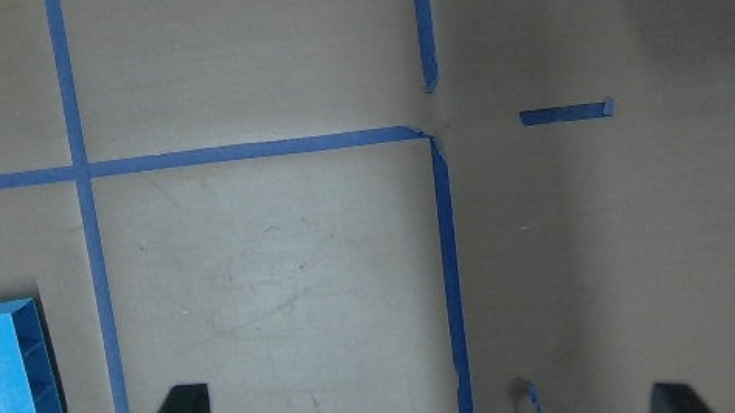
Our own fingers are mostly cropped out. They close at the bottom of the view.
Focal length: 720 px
On which side, left or right, of the fingers is the block seen at (5, 378)? -> left
How far forward is the block seen at (5, 378), measured from the fingertips along where the gripper points? -> about 293mm
